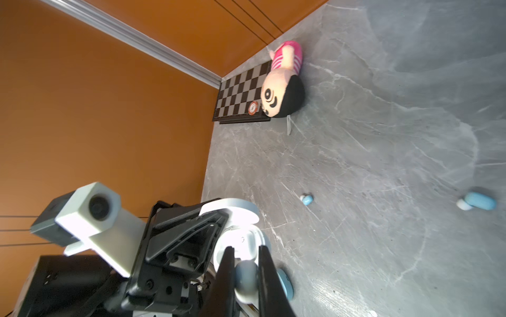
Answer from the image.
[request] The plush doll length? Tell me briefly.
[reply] Estimated 161 mm.
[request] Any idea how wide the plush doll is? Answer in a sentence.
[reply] That'd be about 77 mm.
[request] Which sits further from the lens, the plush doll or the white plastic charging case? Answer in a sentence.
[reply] My answer is the plush doll.
